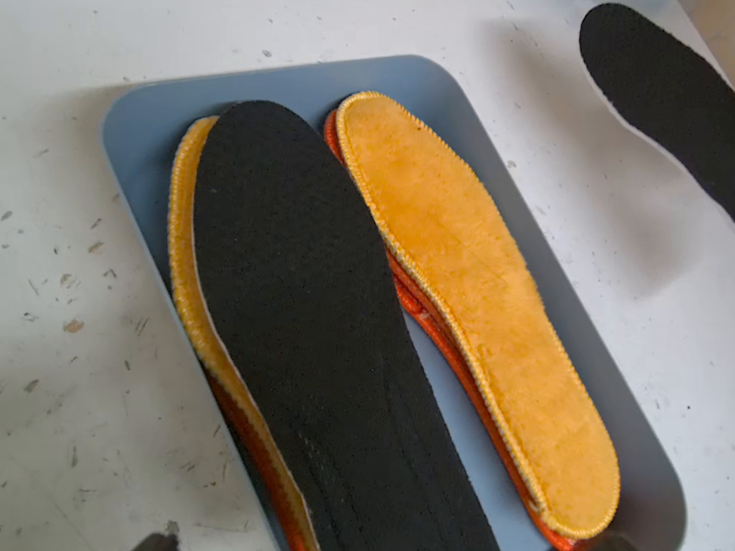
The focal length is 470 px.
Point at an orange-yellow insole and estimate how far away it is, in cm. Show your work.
Location: (439, 219)
Edges: (368, 92), (605, 526)
Apparent size = √((605 - 368)² + (526 - 92)²) = 494 px
True size ≈ 23.9 cm
Depth = focal length · true size / apparent size = 470 · 23.9 / 494 = 22.7 cm
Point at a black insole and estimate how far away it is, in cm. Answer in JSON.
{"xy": [663, 88], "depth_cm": 30.3}
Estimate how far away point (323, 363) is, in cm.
18.1
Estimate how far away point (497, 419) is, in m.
0.223
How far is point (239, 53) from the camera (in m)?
0.261
